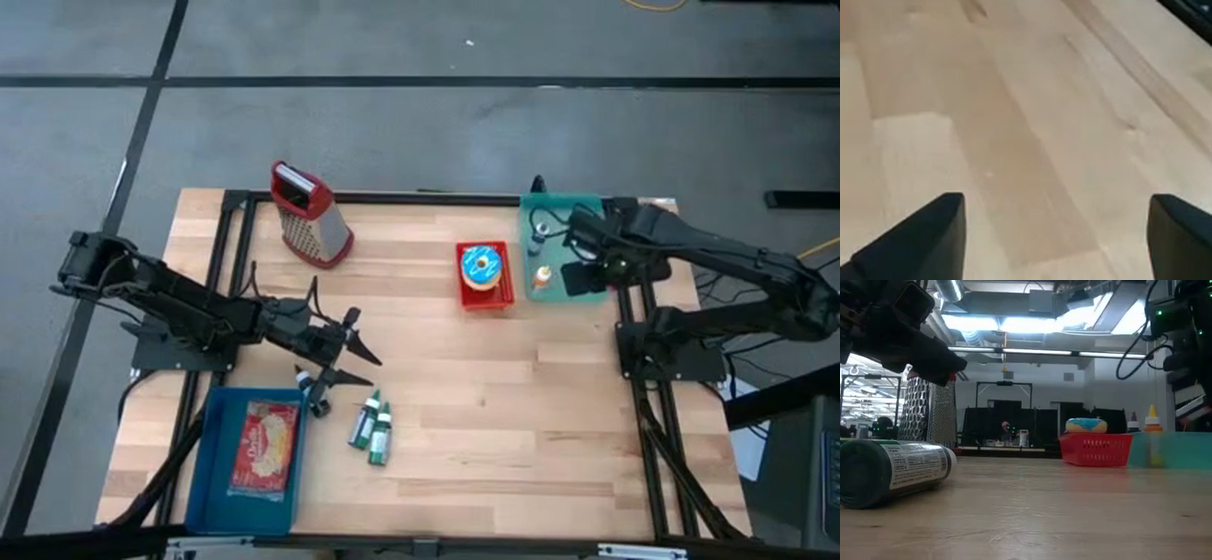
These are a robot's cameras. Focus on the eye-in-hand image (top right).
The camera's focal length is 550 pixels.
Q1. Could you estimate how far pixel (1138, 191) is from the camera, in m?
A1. About 0.310 m

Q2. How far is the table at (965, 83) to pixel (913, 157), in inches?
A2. About 3.3 in

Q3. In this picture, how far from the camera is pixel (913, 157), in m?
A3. About 0.314 m

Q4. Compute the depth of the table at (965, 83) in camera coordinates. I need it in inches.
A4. About 14.9 in

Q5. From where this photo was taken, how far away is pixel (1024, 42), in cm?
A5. About 43.2 cm

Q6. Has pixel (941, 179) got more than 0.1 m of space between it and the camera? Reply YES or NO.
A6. YES

